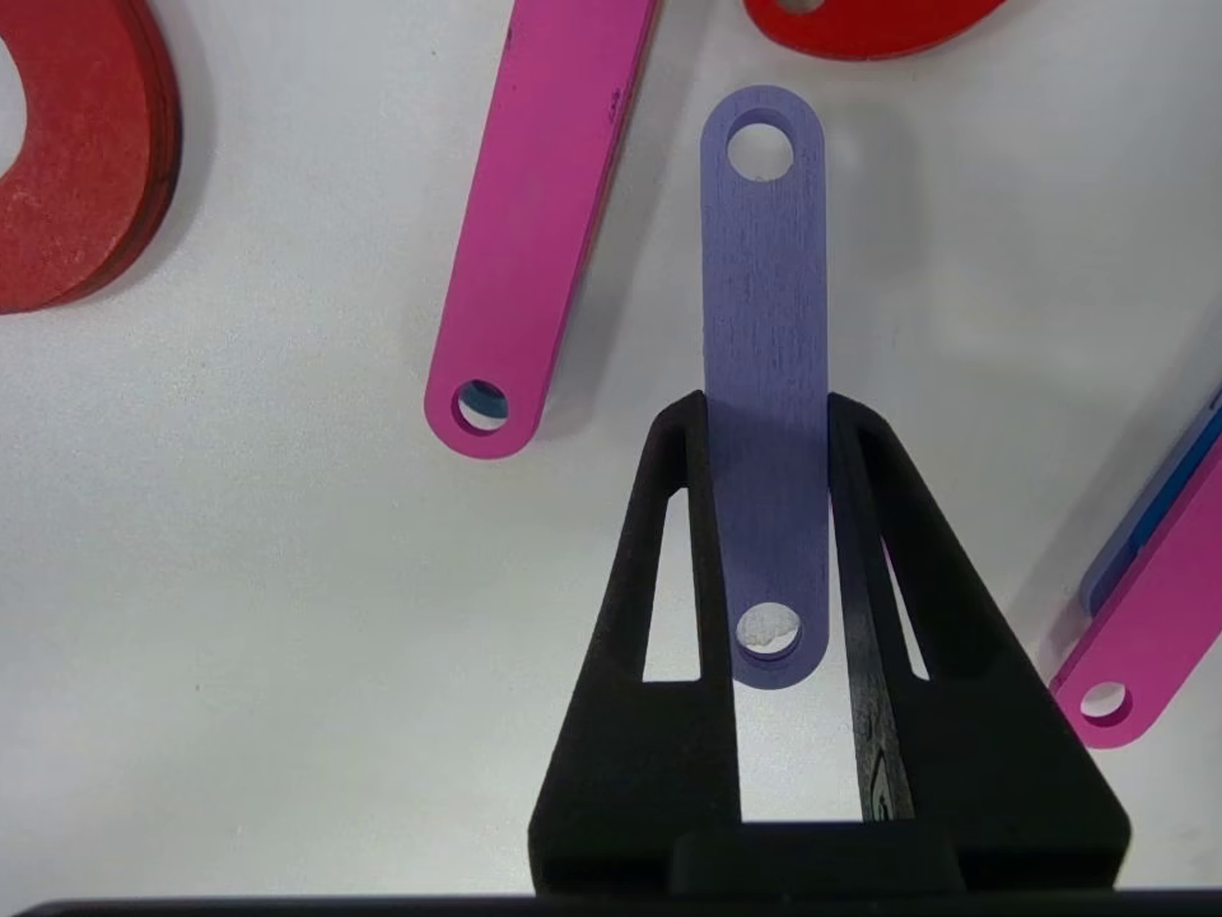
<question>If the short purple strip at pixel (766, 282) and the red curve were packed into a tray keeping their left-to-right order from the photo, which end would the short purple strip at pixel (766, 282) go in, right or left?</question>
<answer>right</answer>
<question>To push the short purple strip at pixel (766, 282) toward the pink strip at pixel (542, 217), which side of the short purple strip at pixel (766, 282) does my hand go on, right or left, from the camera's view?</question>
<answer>right</answer>
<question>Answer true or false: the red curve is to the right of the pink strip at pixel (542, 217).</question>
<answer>false</answer>
